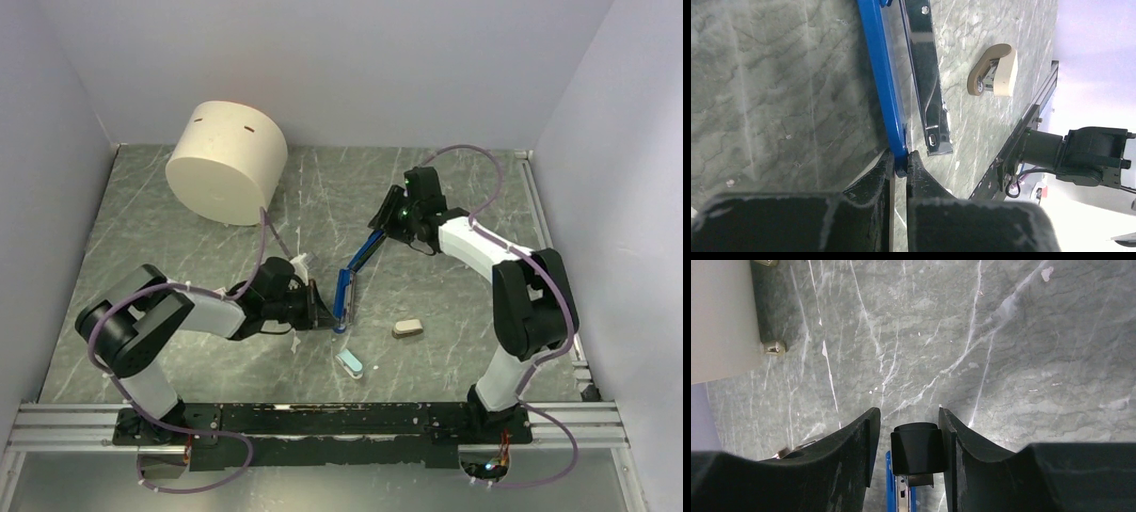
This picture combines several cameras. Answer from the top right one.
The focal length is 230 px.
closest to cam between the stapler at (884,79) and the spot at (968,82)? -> the stapler at (884,79)
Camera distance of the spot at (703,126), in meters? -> 0.084 meters
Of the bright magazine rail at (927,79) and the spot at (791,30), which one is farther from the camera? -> the bright magazine rail at (927,79)
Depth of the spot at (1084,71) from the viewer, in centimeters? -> 54.7 centimeters
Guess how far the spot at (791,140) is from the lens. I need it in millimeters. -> 110 millimeters
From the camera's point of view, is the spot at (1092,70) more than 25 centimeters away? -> yes
